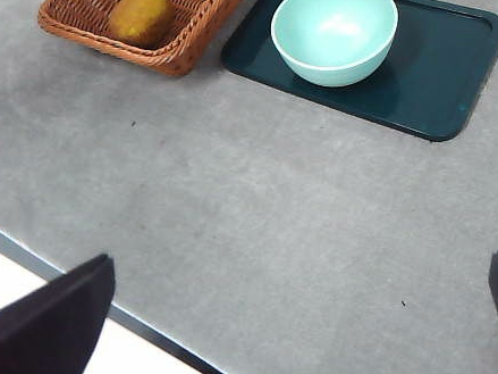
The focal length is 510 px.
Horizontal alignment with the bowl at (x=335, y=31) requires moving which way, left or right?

Right

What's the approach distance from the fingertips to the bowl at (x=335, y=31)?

435 mm

